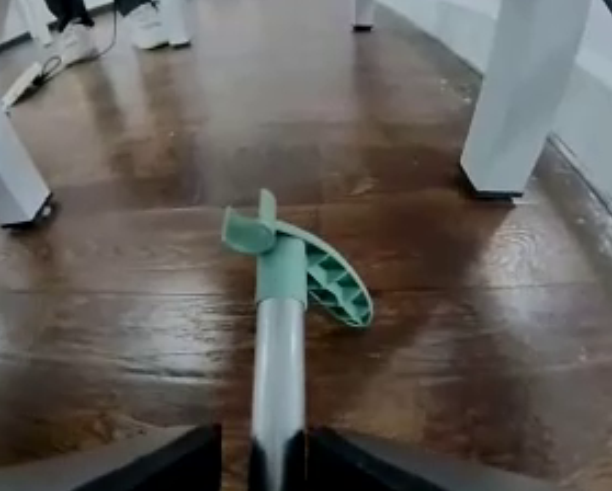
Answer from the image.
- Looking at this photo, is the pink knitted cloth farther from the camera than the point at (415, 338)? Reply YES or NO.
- There isn't a pink knitted cloth in this view.
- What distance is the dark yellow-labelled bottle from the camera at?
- I can't see the dark yellow-labelled bottle here.
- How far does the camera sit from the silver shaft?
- The camera is 104 mm from the silver shaft.
